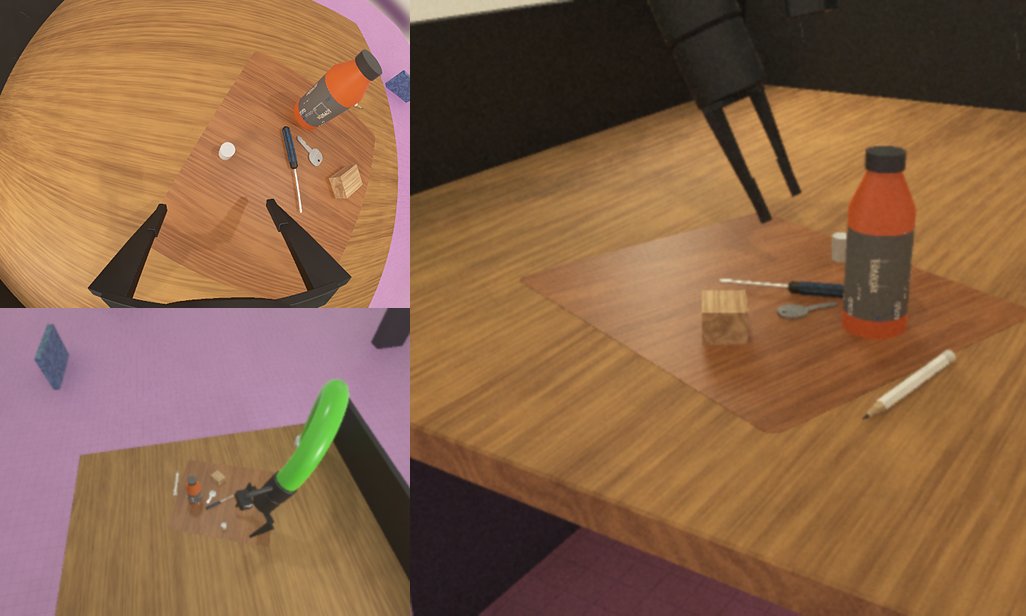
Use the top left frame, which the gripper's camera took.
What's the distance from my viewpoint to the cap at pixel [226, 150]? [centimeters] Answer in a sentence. The z-distance from the camera to the cap at pixel [226, 150] is 19.5 centimeters.
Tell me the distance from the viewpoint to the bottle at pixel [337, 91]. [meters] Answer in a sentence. In this image, the depth of the bottle at pixel [337, 91] is roughly 0.134 meters.
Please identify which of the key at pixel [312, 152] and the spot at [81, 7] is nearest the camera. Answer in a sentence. Of the spot at [81, 7] and the key at pixel [312, 152], the one nearer the lens is the key at pixel [312, 152].
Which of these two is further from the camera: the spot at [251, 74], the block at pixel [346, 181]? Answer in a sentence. Comparing how far the spot at [251, 74] and the block at pixel [346, 181] are from the camera, the farther is the spot at [251, 74].
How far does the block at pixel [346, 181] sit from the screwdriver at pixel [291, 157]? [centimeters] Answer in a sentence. A string stretched from the screwdriver at pixel [291, 157] to the block at pixel [346, 181] would measure 9.3 centimeters.
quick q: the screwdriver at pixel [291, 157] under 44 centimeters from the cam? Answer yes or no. yes
